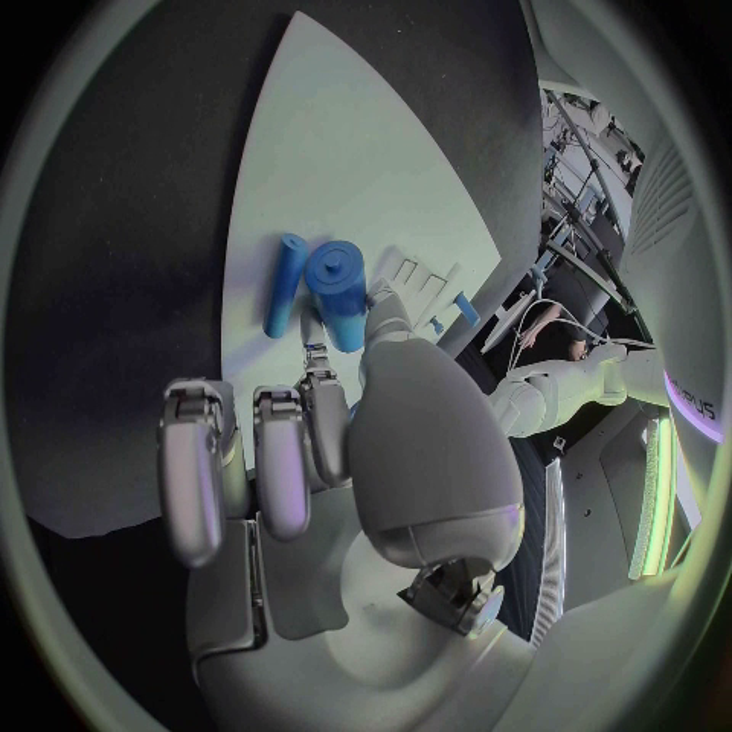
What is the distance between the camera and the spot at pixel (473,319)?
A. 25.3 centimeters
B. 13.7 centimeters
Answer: A.
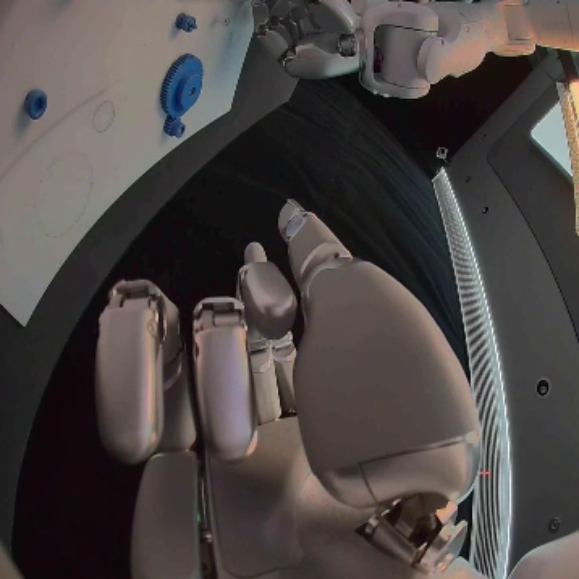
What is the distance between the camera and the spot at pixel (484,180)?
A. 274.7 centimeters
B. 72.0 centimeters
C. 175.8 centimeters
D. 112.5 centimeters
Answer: C.
